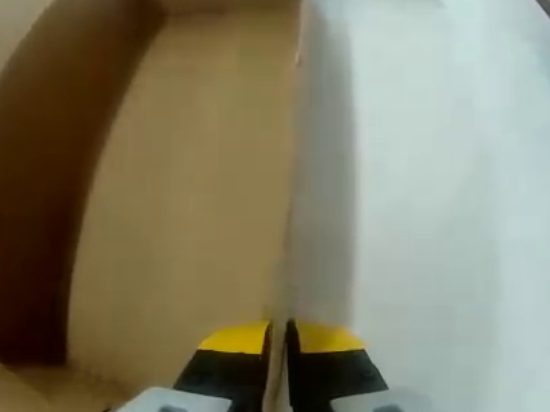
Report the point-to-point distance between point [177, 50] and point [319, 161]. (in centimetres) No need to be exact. About 15 centimetres.
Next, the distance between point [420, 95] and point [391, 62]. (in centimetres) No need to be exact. About 3 centimetres.
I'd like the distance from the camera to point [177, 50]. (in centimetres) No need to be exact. About 19 centimetres.
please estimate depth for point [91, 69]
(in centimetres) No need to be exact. About 16 centimetres.
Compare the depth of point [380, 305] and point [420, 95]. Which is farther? Point [420, 95].
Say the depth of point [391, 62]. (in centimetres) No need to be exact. About 16 centimetres.
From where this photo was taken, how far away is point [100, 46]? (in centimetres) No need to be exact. About 16 centimetres.
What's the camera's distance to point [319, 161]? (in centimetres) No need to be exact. About 15 centimetres.
